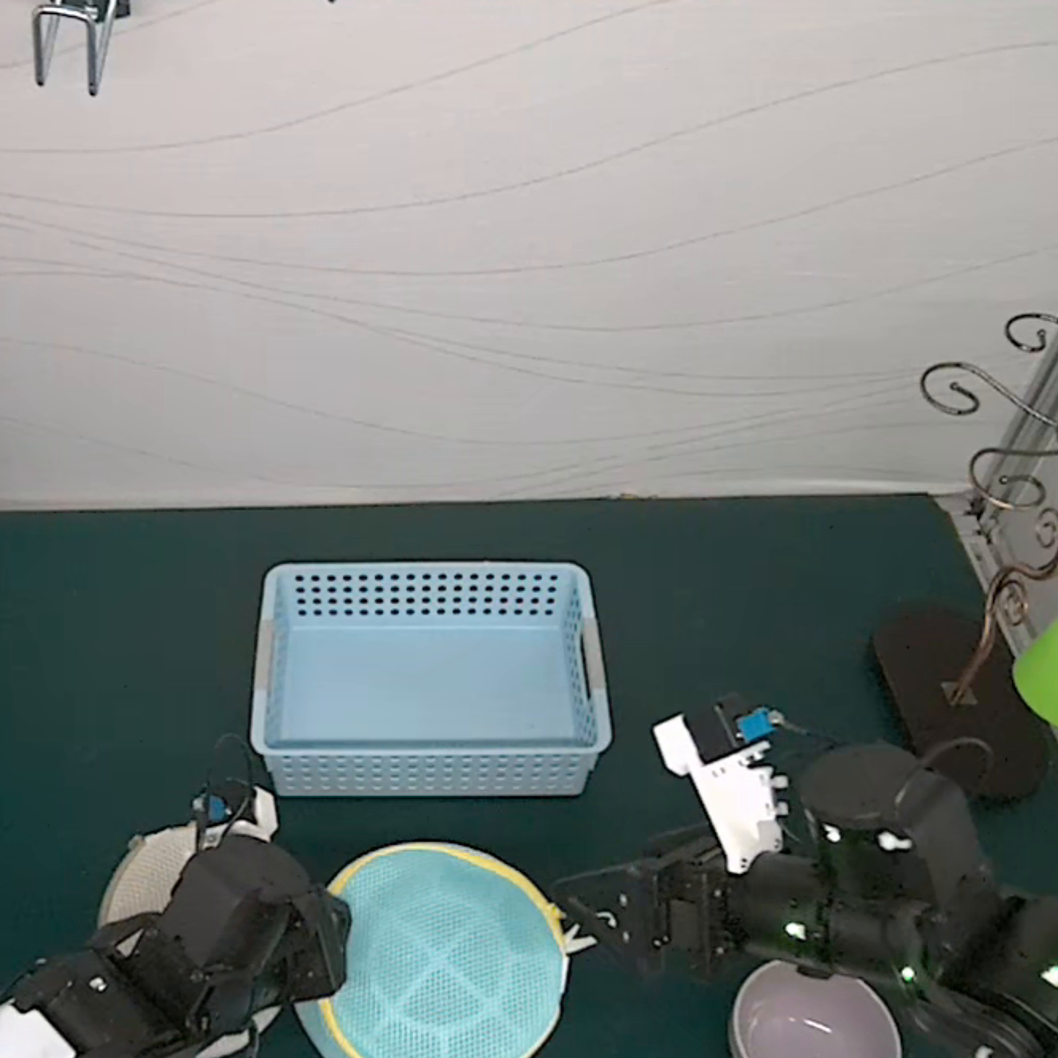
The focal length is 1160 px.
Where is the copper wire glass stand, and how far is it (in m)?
(1012, 488), 1.234 m
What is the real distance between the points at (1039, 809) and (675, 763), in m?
0.544
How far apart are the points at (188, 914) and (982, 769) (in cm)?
73.4
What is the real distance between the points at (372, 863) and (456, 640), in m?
0.313
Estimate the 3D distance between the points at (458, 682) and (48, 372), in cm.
49.6
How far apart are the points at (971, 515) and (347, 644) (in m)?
0.703
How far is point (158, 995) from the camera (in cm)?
63.0
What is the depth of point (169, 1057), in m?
0.595
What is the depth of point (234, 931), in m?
0.630
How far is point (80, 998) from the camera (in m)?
0.591
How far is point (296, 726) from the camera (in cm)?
106.2
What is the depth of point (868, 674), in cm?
110.1
